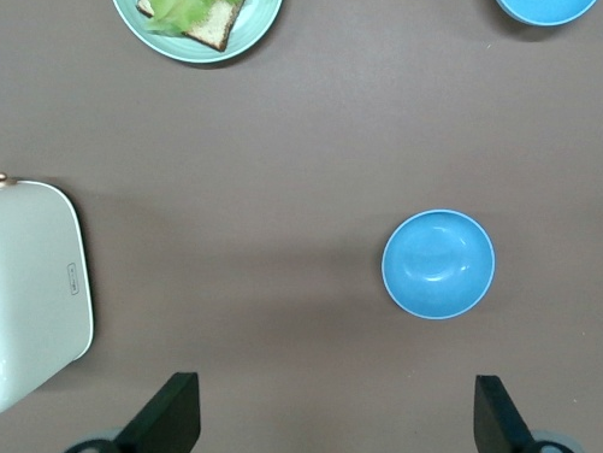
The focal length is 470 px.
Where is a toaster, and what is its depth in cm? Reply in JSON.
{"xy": [36, 323], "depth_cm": 48.7}
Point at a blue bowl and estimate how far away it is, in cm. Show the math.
Pixel: (438, 266)
Edges: (382, 264), (494, 264)
Span in the image = 494 − 382 = 112 px
Physical span ≈ 13.5 cm
Depth = focal length × physical span / span in the image = 470 × 13.5 / 112 = 56.7 cm
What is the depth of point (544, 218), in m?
0.60
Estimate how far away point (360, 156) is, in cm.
58.3
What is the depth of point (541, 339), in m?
0.63
